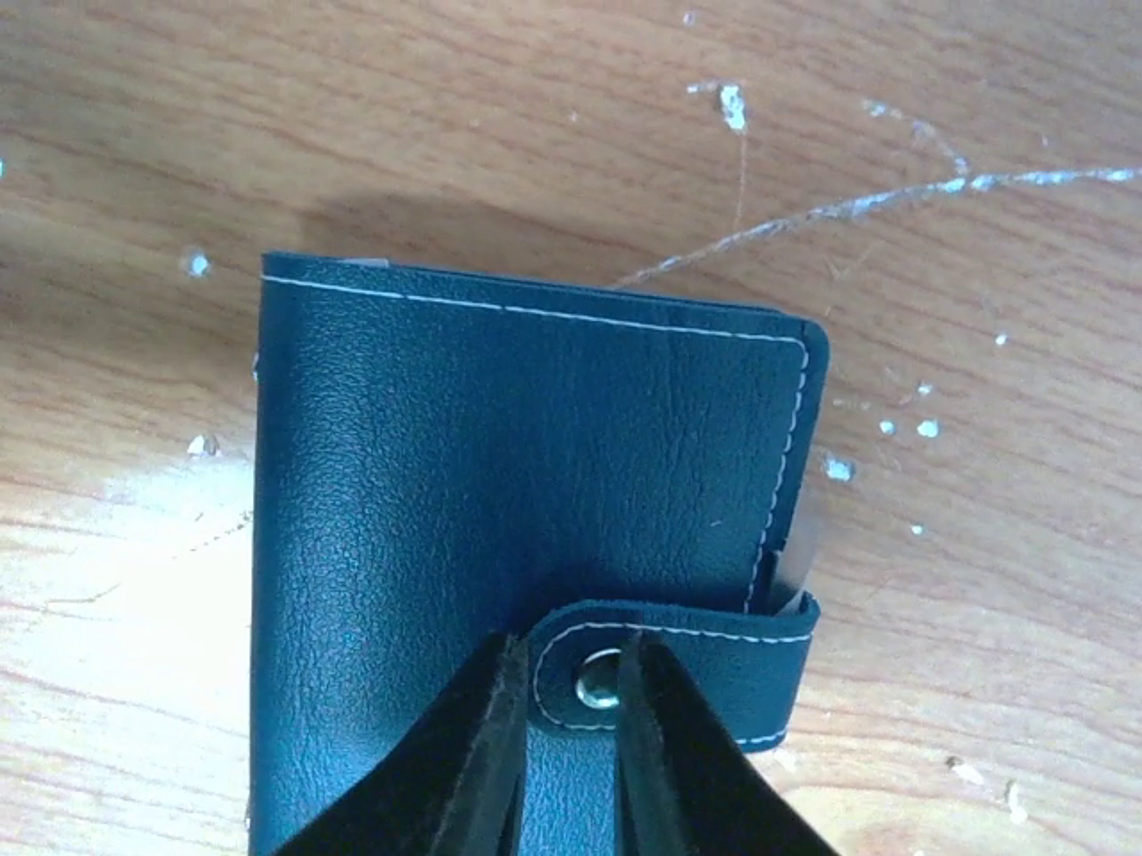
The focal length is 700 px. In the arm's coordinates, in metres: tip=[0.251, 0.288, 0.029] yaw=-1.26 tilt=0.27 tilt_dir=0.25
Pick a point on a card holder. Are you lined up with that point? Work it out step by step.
Card holder: pixel (561, 464)
Where the gripper would land: (579, 597)
Offset right in the image ≈ -0.003 m
Offset up in the image ≈ 0.027 m
Image right, in the arm's axes = (cos(yaw), sin(yaw)) = (cos(-1.26), sin(-1.26)) = (0.306, -0.952)
Image up, in the arm's axes = (-sin(yaw), cos(yaw)) = (0.952, 0.306)
Move = offset right × image right + offset up × image up = -0.003 × (0.306, -0.952) + 0.027 × (0.952, 0.306) = (0.025, 0.011) m
New position = tip + move = (0.251, 0.288) + (0.025, 0.011) = (0.276, 0.299) m
Distance to move = √(0.025² + 0.011²) = 0.027 m
Lined up (within 0.02 m)? 0.027 ≥ 0.02, so no
